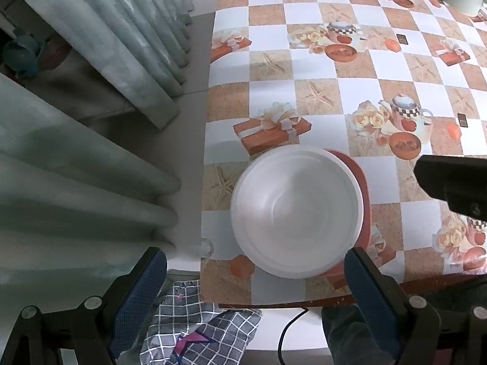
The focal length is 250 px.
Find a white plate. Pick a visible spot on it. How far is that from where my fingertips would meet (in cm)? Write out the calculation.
Where the fingertips would meet: pixel (254, 247), depth: about 13.1 cm
White plate: pixel (296, 201), depth: about 28.5 cm
Ahead = object depth - fingertip depth = 28.5 - 13.1 = 15.4 cm
Right of the fingertips: about 4.7 cm
Down from the fingertips: about -1.2 cm
Straight-line distance = sqrt(ahead^2 + right^2 + down^2) = sqrt(15.4^2 + 4.7^2 + (-1.2)^2) = 16.1 cm
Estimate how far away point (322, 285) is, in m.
0.267
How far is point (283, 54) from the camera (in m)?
0.337
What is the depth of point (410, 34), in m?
0.326
